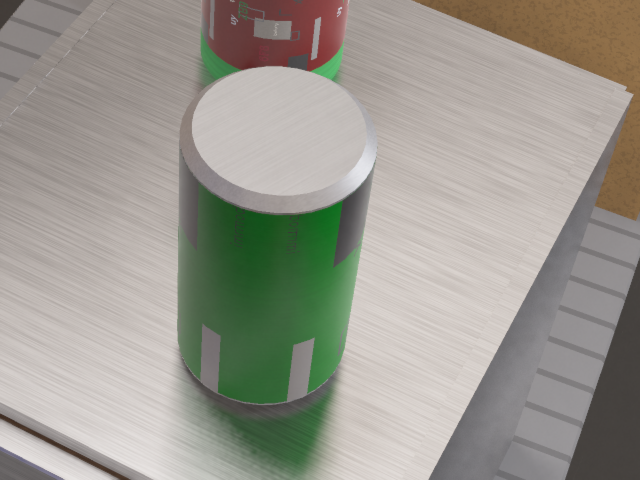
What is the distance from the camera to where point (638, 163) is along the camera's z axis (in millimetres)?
1015

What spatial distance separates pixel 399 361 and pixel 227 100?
143 millimetres

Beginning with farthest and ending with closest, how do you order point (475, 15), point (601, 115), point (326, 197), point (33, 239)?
point (475, 15), point (601, 115), point (33, 239), point (326, 197)

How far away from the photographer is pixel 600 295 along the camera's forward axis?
3.316 ft

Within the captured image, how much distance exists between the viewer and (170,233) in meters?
0.616

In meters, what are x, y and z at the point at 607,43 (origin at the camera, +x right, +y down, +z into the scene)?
(0.184, -0.126, 0.951)

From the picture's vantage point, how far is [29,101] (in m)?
0.656

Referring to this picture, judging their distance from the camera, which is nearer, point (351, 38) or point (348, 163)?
point (348, 163)

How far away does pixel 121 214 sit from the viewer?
62.0cm

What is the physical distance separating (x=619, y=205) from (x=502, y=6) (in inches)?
7.09

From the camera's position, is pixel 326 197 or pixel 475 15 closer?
pixel 326 197

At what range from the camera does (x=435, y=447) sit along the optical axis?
561 millimetres

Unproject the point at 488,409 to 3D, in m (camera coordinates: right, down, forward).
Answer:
(0.076, 0.076, 0.670)

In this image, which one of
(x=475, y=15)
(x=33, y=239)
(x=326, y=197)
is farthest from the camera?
(x=475, y=15)

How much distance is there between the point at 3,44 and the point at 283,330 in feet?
2.148

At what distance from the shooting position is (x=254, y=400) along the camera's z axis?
22.05 inches

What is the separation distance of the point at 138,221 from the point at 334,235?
149 millimetres

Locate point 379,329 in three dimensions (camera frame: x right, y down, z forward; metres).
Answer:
(0.024, 0.036, 0.594)

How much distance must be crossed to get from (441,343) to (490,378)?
37 mm

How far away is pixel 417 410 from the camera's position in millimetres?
572

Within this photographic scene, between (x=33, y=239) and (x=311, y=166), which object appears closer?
(x=311, y=166)

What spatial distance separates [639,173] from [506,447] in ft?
0.764

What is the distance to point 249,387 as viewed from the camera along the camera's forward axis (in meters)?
0.554
